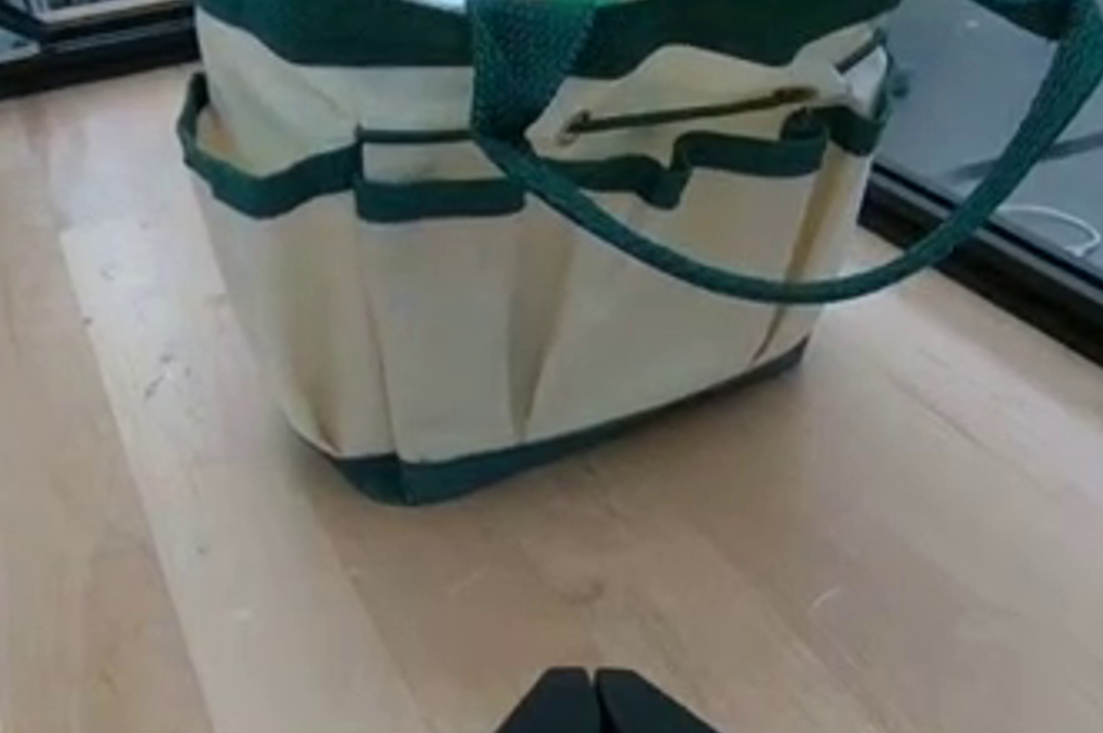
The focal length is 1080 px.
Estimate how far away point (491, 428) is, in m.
0.302
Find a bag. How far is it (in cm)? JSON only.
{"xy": [534, 184], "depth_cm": 21.7}
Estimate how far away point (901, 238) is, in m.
0.416
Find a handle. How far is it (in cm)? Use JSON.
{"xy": [528, 31], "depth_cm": 21.1}
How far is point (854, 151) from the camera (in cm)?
27.3
